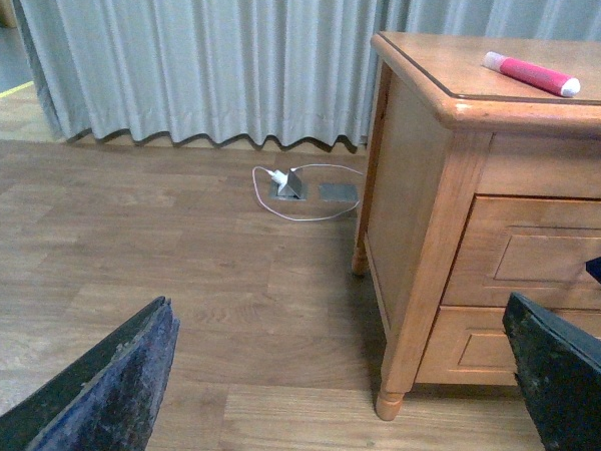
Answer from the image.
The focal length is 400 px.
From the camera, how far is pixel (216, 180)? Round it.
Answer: 1.4 m
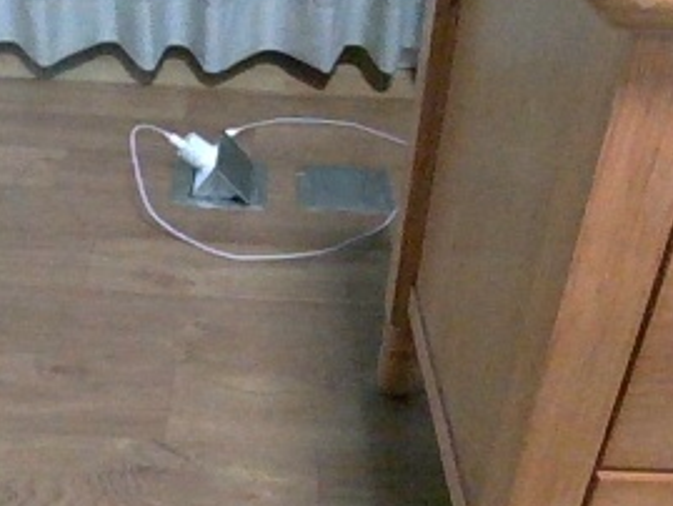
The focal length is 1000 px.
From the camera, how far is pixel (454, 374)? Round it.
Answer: 0.7 m
